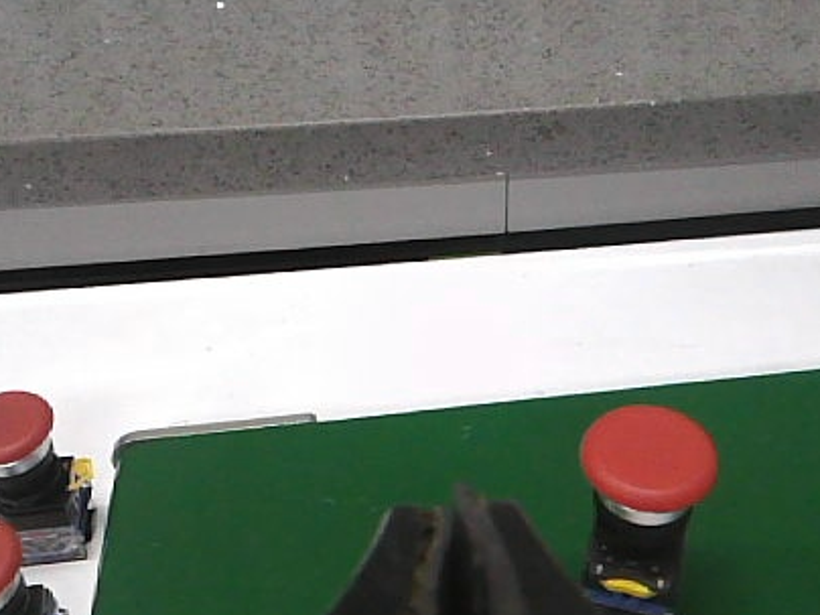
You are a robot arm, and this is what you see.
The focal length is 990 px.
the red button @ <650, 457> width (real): 3.8 centimetres
